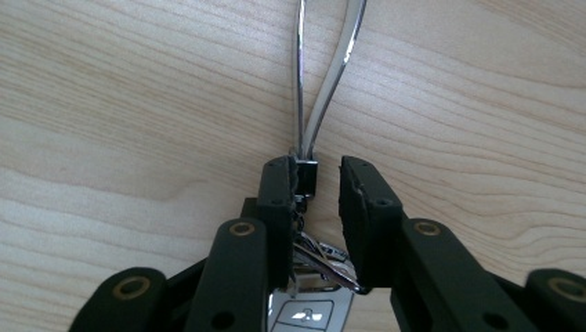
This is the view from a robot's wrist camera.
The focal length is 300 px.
### Depth reading at the wooden bench at <102, 104>, in cm? Digits only.
10.7

### Tell me the distance from the viewpoint to the car key fob at <304, 311>. (in cm) Digits only.
9.8

### What is the direct line distance between the car key fob at <304, 311> and the wooden bench at <102, 104>, in cm? Digits only.
10.0

### What's the depth of the spot at <554, 22> in this frame, in cm? Digits only.
11.8

### If you measured from the camera, how much farther would the spot at <430, 162> be than the spot at <93, 94>, in cm? Digits only.
2.1

### I'd like the distance from the camera to the spot at <181, 96>. (in cm) Digits only.
10.9

### Distance of the spot at <554, 22> relative to the spot at <430, 162>, in cm? Digits only.
7.2

